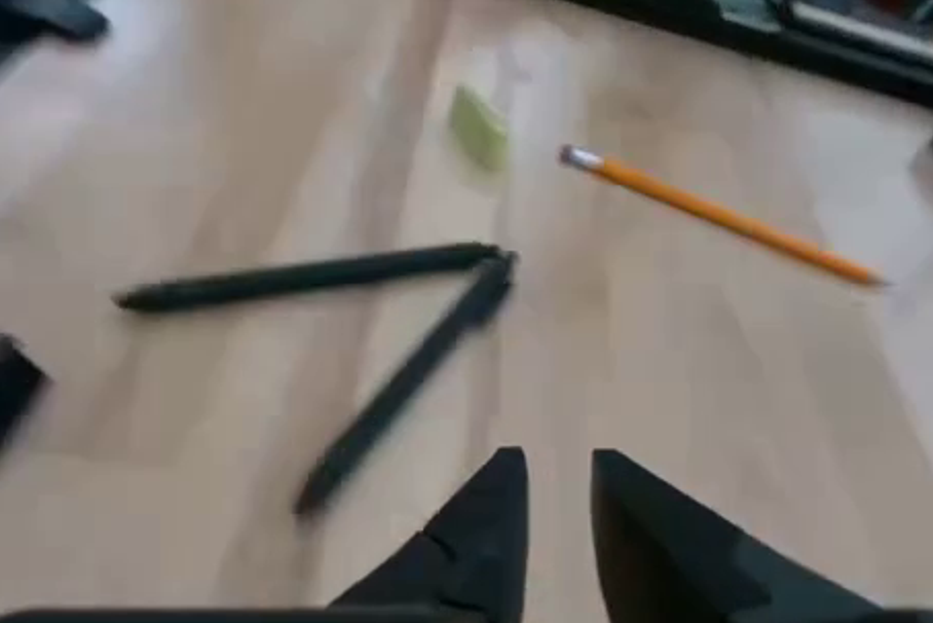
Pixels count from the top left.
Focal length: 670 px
Gripper needs to go left or right to reach the black pen at column 477, row 305? left
Looking at the gripper, is the green eraser off to its left or its right? left
Current distance from fingertips to the orange pencil? Round it. Don't use digits. twenty-eight centimetres
wrist view, how much up or down to line the jaws with the green eraser? Round it. Don't use digits. five centimetres up
Still short of the black pen at column 477, row 305 after the jaws advance 8.6 centimetres straight ahead? True or false? true
